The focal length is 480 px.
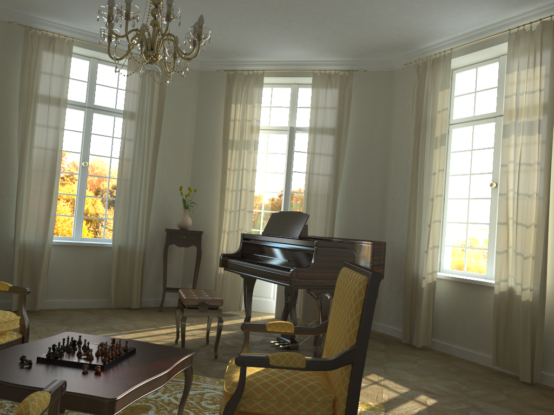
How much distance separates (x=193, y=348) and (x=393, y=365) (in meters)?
1.97

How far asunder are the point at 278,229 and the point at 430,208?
1.76 meters

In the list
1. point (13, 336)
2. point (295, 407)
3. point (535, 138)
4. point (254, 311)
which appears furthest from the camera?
point (254, 311)

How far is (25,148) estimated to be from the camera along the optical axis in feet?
18.9

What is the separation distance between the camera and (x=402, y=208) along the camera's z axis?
20.1 feet

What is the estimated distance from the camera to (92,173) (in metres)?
6.66

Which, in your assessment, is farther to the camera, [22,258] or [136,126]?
[136,126]

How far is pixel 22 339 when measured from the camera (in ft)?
10.6

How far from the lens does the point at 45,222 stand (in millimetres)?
5826

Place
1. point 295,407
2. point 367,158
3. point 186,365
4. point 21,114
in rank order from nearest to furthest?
1. point 295,407
2. point 186,365
3. point 21,114
4. point 367,158

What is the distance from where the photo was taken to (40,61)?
587 centimetres

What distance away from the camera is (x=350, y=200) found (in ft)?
21.4

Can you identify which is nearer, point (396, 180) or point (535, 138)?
point (535, 138)

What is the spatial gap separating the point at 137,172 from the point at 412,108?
12.1ft

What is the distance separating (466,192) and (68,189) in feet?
16.9

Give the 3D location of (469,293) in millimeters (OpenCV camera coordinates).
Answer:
(2084, 929, 5197)

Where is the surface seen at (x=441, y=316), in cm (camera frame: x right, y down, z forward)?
(188, 125, 547)

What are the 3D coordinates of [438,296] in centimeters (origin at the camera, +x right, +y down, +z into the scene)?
(186, 103, 554)

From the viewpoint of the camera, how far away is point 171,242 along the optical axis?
257 inches

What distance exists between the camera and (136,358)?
257 centimetres

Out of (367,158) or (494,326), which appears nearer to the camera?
(494,326)

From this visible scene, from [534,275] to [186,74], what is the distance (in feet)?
17.1

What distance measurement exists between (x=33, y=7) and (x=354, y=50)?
154 inches
